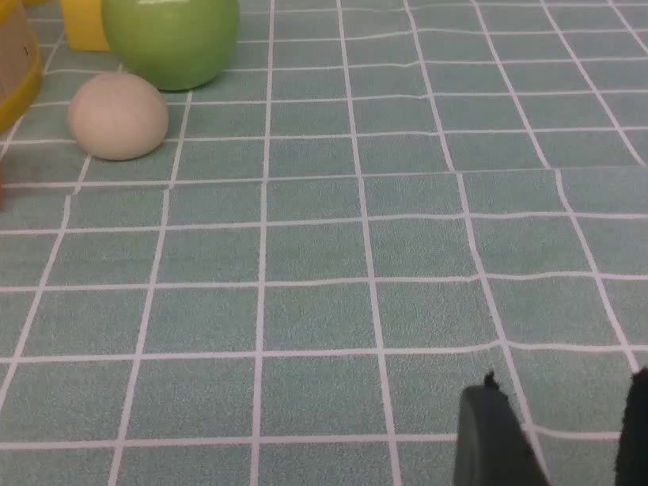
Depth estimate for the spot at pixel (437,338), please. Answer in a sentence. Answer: In camera coordinates, the spot at pixel (437,338) has a depth of 11.0 inches.
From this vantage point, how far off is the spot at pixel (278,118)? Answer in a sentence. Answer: In this image, the depth of the spot at pixel (278,118) is roughly 16.4 inches.
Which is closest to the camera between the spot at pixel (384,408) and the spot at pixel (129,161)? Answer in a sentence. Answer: The nearer to the camera, of the spot at pixel (384,408) and the spot at pixel (129,161), is the spot at pixel (384,408).
